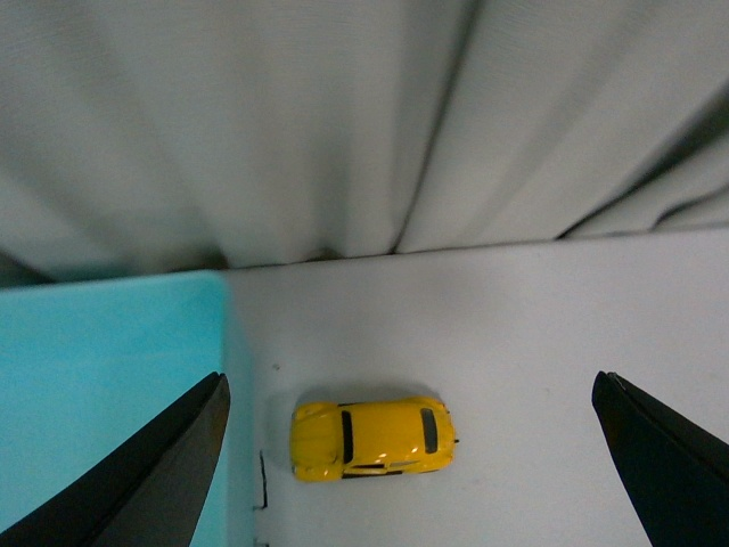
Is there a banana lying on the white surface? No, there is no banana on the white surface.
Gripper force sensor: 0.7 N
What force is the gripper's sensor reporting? The gripper's force sensor is reporting 0.7 N.
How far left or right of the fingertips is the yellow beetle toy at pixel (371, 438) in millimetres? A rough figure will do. Left 4 millimetres.
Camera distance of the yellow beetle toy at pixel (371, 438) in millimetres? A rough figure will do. Approximately 259 millimetres.
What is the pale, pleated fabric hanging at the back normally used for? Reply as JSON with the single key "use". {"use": "covering a window or screening off an area"}
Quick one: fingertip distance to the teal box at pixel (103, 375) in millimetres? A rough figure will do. Approximately 275 millimetres.
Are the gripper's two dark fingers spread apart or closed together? The two dark fingers are spread apart.
